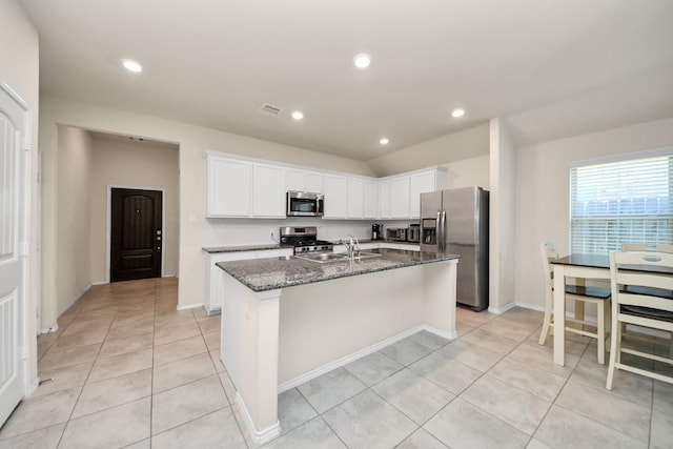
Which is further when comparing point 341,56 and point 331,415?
point 341,56

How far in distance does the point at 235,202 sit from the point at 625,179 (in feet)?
17.0

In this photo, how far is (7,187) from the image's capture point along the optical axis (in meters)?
1.62

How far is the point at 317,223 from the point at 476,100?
327 cm

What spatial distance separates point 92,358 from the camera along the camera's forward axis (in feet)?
7.77

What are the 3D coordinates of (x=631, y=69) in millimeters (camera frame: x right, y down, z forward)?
(2769, -1451, 2408)

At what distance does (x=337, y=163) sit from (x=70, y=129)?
4263mm

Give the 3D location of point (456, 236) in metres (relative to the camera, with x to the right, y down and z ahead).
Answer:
(1.80, 0.17, 3.84)

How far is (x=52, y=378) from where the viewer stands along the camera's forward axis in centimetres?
204

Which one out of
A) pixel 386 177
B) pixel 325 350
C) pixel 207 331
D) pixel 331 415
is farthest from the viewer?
pixel 386 177

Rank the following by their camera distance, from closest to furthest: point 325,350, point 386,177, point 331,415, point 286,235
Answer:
point 331,415 < point 325,350 < point 286,235 < point 386,177

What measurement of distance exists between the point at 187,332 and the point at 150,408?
1.29 metres

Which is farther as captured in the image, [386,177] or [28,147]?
[386,177]

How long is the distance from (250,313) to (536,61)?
3.15m

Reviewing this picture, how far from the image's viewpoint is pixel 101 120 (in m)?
3.24

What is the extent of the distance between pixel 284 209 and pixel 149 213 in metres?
3.46

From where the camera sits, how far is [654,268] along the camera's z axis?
2166 mm

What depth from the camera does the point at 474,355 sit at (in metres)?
2.44

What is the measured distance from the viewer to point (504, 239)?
12.3ft

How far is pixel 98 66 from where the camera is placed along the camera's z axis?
2432mm

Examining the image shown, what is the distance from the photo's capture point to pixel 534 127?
11.6 ft

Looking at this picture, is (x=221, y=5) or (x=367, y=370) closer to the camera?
(x=221, y=5)

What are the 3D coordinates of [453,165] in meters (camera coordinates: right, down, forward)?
(2.15, -1.08, 4.71)
